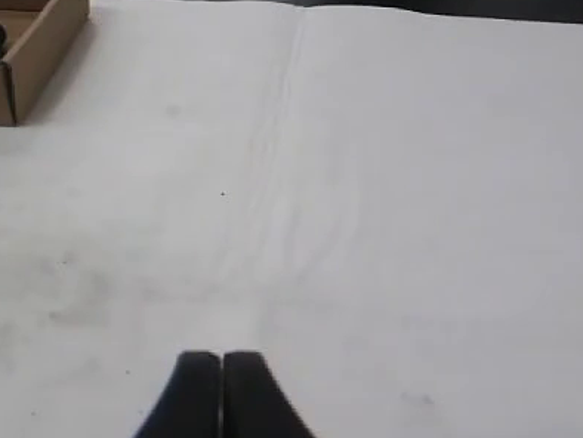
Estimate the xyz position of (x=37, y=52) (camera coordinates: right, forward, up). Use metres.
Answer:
(-0.152, 0.422, 0.100)

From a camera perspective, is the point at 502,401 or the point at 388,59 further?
the point at 388,59

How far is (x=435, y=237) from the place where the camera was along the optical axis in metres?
0.354

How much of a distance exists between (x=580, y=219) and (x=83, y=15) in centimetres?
34.6

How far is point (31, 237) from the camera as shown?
0.336m

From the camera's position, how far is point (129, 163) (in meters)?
0.385

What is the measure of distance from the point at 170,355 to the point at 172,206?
3.68 inches

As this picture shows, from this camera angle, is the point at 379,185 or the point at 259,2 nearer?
the point at 379,185

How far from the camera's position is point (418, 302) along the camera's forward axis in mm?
320

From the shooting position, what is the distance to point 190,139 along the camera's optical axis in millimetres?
405

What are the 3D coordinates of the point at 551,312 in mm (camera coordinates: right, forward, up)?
(109, 321, -39)

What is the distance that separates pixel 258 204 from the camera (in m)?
0.364

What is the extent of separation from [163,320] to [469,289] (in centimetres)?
13.4

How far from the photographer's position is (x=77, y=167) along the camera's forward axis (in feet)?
1.244

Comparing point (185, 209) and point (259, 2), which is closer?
point (185, 209)

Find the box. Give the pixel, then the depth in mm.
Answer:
(39,39), 422 mm

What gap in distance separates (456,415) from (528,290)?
7.9cm

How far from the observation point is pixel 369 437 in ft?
0.879
